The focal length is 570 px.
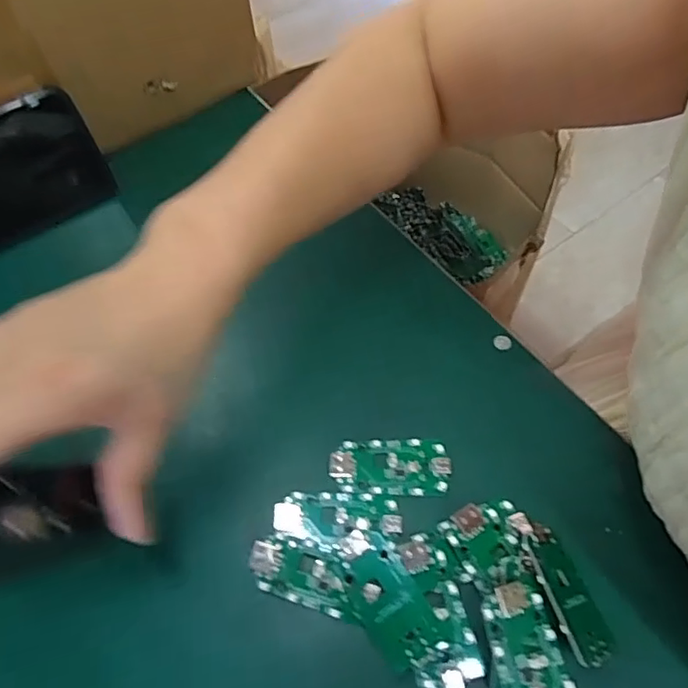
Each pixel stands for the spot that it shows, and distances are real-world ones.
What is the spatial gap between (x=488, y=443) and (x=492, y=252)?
2.360 feet

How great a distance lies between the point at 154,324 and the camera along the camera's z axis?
0.222m

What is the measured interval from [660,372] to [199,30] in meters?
0.392

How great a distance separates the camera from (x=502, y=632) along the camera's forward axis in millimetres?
261

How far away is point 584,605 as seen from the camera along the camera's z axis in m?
0.269

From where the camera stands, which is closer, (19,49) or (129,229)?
(19,49)

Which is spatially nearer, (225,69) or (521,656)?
(521,656)

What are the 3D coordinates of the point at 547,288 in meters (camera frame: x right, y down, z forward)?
(0.466, -0.128, 1.306)

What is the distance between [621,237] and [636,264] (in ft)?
0.246

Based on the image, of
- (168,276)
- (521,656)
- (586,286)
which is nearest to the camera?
(168,276)

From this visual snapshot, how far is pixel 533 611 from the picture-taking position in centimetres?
26.6

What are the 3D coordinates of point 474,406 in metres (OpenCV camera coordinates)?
(0.078, 0.037, 0.339)

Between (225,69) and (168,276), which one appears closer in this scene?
(168,276)

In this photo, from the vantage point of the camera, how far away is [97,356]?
0.689ft

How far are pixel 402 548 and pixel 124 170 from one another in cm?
36.1

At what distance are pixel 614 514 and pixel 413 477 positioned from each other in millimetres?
106

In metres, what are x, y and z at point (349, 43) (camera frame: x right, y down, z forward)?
(0.003, -0.155, 0.293)

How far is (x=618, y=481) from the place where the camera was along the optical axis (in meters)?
0.310

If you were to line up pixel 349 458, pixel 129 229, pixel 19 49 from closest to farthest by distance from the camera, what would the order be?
pixel 349 458
pixel 19 49
pixel 129 229

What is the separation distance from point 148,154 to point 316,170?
26.0 cm

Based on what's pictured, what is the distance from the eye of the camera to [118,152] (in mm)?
450

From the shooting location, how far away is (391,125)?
28.3 centimetres

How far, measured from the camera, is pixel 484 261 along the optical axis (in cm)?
96.6
